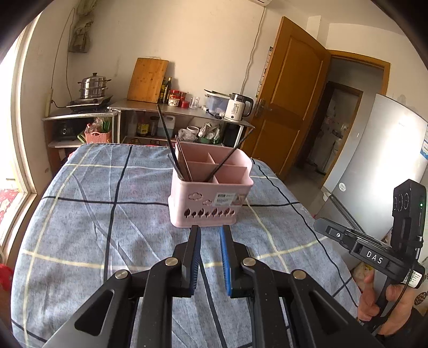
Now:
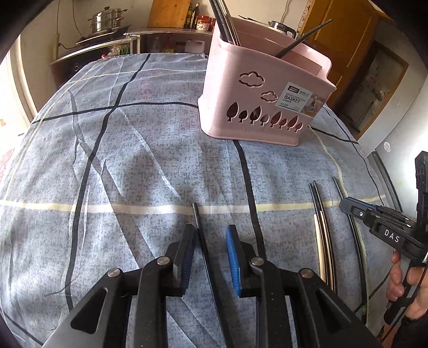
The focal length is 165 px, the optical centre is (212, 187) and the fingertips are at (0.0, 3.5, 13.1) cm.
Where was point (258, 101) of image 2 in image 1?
[201, 206]
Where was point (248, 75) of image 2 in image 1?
[193, 194]
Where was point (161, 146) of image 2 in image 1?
[149, 235]
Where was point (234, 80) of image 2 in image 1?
[185, 198]
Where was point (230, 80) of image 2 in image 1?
[183, 199]
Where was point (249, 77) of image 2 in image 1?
[193, 195]
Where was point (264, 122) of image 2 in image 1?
[207, 215]
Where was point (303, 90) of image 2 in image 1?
[228, 194]
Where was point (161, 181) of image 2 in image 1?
[152, 254]
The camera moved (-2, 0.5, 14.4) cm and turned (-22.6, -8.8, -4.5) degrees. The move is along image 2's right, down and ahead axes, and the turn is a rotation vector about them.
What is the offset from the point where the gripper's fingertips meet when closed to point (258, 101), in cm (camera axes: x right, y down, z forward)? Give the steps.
In image 1: (201, 206)
Lens distortion: too large to triangulate
Depth: about 15.2 cm
Right of the camera: about 4.9 cm
Down from the camera: about -9.1 cm
From the fingertips = (right, down, depth) - fingertips = (4.9, -9.1, 15.2) - (0.0, 3.5, 13.1) = (4.9, -12.6, 2.1) cm
Would the fingertips close on that exact spot? no
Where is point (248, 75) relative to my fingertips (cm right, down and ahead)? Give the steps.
In image 1: (193, 194)
Lens distortion: too large to triangulate
Depth: about 12.4 cm
Right of the camera: about 3.4 cm
Down from the camera: about -10.4 cm
From the fingertips = (right, down, depth) - fingertips = (3.4, -10.4, 12.4) - (0.0, 3.5, 13.1) = (3.4, -13.9, -0.7) cm
Would the fingertips close on that exact spot? no
